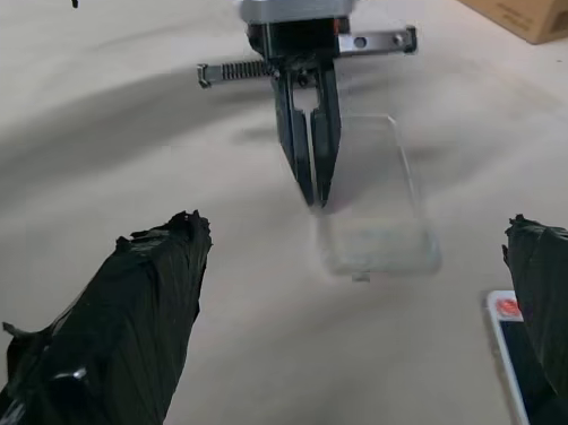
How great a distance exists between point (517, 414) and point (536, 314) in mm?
111

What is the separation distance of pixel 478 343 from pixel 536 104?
0.201 metres

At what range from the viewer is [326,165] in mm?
235

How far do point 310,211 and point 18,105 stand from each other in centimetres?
21.5

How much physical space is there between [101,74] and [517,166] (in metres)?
0.292

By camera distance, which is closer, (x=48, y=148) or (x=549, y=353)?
(x=549, y=353)

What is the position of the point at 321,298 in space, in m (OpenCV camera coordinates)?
(0.018, 0.040, 0.205)

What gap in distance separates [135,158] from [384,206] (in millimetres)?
149

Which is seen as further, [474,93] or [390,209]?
[474,93]

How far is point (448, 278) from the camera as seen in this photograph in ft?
0.693

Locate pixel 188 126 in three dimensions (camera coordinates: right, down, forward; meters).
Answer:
(-0.061, -0.056, 0.289)

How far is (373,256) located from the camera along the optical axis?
0.721ft

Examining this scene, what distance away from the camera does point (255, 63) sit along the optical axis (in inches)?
9.51

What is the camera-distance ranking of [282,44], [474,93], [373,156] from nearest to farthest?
[282,44]
[373,156]
[474,93]

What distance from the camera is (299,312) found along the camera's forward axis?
201mm

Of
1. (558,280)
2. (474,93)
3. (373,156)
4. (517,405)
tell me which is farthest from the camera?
(474,93)

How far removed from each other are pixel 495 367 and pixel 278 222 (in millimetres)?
120

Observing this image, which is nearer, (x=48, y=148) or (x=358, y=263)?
(x=358, y=263)

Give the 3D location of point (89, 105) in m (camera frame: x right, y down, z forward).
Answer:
(-0.131, -0.072, 0.305)

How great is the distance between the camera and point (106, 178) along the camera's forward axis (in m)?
0.259

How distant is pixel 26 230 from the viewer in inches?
9.19

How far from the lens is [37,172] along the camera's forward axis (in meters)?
0.263

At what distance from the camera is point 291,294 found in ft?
0.680
